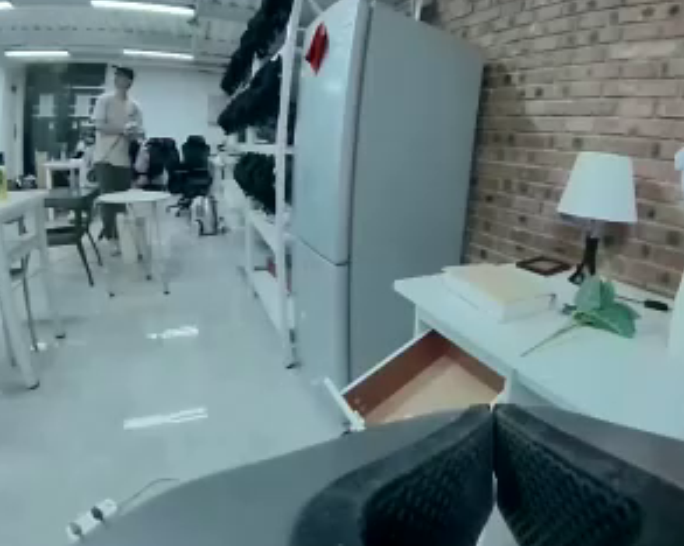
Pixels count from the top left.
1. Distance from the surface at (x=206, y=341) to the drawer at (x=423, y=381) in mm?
approximately 1519 mm
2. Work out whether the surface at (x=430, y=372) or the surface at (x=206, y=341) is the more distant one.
the surface at (x=206, y=341)
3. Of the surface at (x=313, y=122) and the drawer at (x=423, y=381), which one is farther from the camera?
the surface at (x=313, y=122)
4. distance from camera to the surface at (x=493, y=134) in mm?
approximately 1217 mm
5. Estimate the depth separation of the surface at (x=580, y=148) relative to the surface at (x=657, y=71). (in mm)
approximately 277 mm
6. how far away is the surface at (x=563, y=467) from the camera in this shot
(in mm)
approximately 65 mm
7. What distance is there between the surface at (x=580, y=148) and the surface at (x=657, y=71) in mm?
approximately 337 mm
